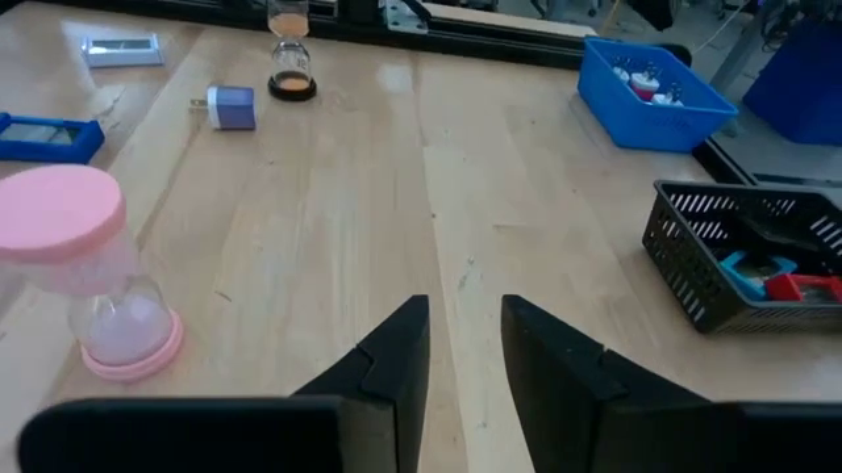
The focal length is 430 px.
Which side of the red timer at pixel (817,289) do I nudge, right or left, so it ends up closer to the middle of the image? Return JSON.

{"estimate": "right"}

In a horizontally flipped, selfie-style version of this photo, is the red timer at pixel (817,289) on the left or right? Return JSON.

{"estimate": "left"}

